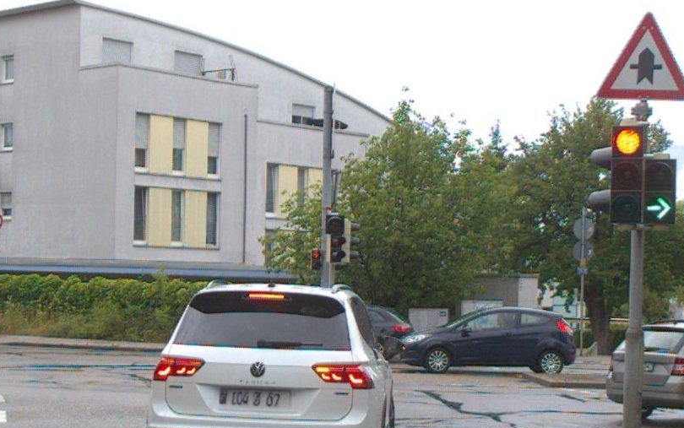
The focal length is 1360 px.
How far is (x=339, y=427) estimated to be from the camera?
31.0ft

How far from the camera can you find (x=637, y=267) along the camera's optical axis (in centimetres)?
6293

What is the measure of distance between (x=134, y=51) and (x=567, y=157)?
64.1 ft

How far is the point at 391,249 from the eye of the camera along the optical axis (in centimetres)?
3893

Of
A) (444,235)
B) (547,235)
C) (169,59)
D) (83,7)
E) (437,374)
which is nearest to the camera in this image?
(437,374)

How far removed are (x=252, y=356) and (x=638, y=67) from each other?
15.7 feet

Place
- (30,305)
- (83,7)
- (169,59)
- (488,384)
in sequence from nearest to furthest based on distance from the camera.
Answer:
(488,384) < (30,305) < (83,7) < (169,59)

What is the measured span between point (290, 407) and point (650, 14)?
200 inches

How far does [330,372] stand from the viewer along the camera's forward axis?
31.3 feet

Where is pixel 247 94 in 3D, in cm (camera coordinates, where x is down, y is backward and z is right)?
(-488, -5875, -410)

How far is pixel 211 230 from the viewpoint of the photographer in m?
57.5

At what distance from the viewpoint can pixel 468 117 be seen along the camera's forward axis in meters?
42.1

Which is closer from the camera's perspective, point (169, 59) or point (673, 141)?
point (169, 59)

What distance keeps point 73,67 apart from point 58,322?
13.5m

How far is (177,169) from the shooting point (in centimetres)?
5613

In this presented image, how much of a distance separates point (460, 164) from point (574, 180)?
21890 mm

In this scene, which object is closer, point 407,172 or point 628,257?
point 407,172

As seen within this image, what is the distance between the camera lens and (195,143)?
56287 mm

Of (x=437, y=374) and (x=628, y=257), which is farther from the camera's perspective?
(x=628, y=257)

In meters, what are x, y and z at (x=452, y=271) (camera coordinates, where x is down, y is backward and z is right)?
(1.60, -39.55, 3.16)

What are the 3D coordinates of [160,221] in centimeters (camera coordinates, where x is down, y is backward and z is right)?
(30, -5476, -734)

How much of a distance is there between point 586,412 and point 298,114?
44.9 meters

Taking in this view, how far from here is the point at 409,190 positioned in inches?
1525
